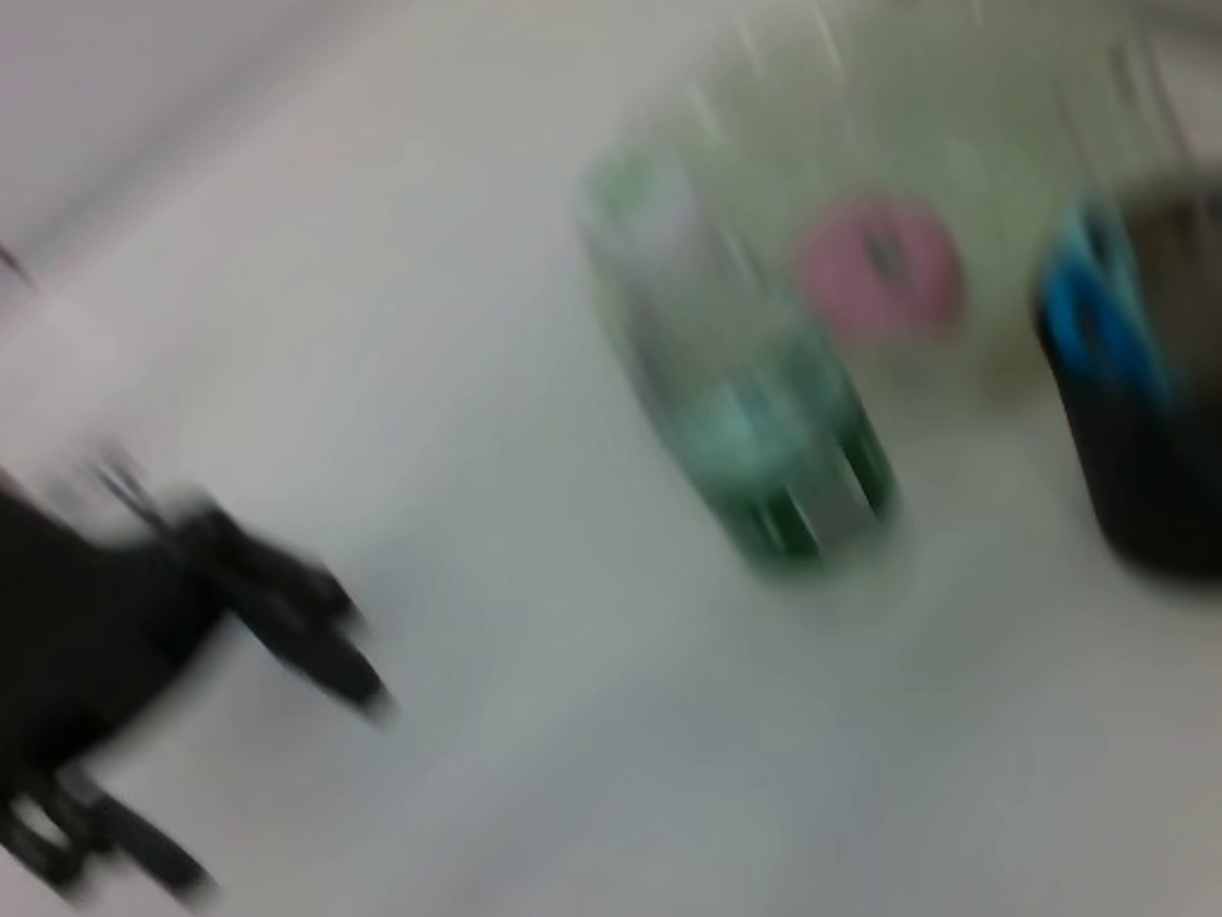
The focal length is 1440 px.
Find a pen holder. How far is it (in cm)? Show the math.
Location: (1220, 471)
Opposite edges: (1200, 173), (1200, 579)
Size in pixels = 579 - 173 = 406 px
Actual size ~ 11.6 cm
Distance from the camera = focal length * actual size / size in pixels = 1440 * 11.6 / 406 = 41.1 cm
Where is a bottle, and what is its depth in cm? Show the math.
Location: (743, 388)
Opposite edges: (642, 402), (808, 309)
Size in pixels = sqrt((808 - 642)**2 + (402 - 309)**2) = 190 px
Actual size ~ 5.7 cm
Distance from the camera = focal length * actual size / size in pixels = 1440 * 5.7 / 190 = 43.2 cm
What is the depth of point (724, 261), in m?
0.394
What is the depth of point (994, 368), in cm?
52.5
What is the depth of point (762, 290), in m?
0.404
